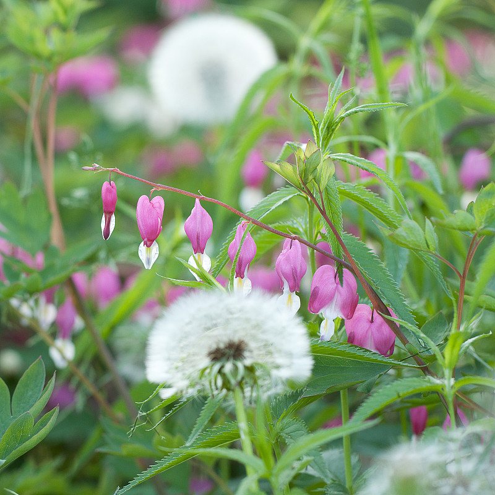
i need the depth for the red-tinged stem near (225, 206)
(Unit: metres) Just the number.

0.285

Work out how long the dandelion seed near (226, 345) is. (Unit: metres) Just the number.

0.053

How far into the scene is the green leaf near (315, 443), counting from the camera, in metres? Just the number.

0.241

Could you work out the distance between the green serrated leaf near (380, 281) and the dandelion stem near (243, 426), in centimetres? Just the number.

7.3

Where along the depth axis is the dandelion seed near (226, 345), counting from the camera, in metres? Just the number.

0.266

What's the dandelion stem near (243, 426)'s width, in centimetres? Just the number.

0.3

